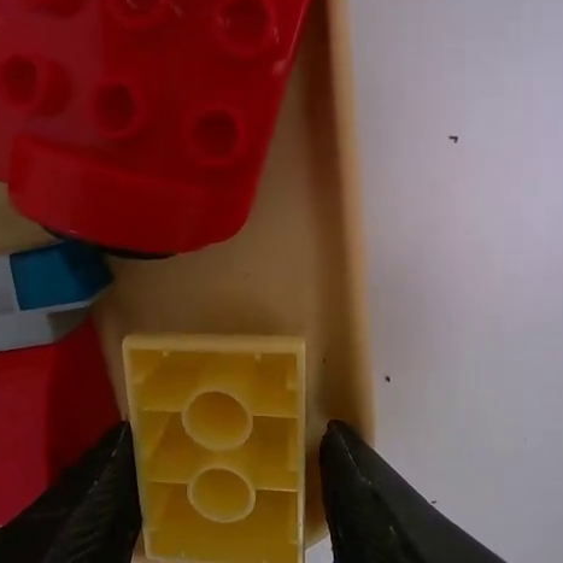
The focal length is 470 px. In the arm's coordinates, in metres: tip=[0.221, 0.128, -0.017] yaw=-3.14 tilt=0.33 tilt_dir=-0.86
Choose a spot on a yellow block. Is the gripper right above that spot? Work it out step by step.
Yellow block: pixel (277, 437)
Where the gripper would land: (227, 449)
Gap right in the picture ≈ 0.010 m
Gap up in the picture ≈ 0.006 m
Picture right, in the arm's axes = (cos(yaw), sin(yaw)) = (cos(-3.14), sin(-3.14)) = (-1.000, -0.002)
Picture up, in the arm's axes = (-sin(yaw), cos(yaw)) = (0.002, -1.000)
Move = gap right * picture right + gap up * picture up = 0.010 * (-1.000, -0.002) + 0.006 * (0.002, -1.000) = (-0.010, -0.006) m
Goal = tip + move = (0.221, 0.128) + (-0.010, -0.006) = (0.211, 0.122) m
Distance to move = sqrt((-0.010)^2 + (-0.006)^2) = 0.012 m
Lined up (within 0.02 m)? 0.012 < 0.02, so yes
